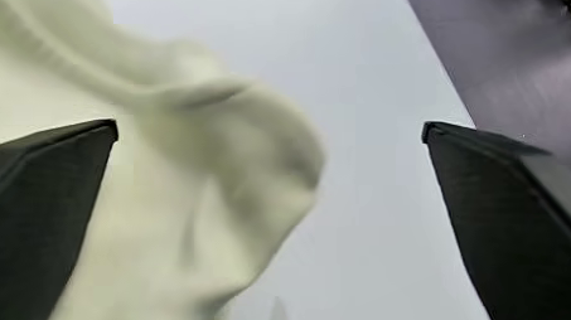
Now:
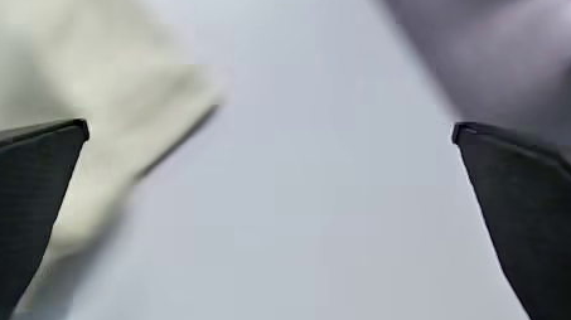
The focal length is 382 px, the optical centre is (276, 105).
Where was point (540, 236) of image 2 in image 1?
on the gripper
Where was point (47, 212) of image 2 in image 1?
on the gripper
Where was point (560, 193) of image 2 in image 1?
on the gripper
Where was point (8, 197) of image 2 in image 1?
on the gripper
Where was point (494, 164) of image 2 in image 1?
on the gripper
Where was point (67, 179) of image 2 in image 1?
on the gripper
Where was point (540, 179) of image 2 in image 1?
on the gripper
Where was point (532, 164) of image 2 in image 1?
on the gripper
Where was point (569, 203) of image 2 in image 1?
on the gripper
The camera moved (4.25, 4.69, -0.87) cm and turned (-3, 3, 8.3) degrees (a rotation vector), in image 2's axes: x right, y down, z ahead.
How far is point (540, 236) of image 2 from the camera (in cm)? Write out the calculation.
In image 1: it moves with the camera, so can't triangulate
Estimated depth ≈ 6.9 cm
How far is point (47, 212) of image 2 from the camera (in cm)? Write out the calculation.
In image 1: it moves with the camera, so can't triangulate
Estimated depth ≈ 8.5 cm
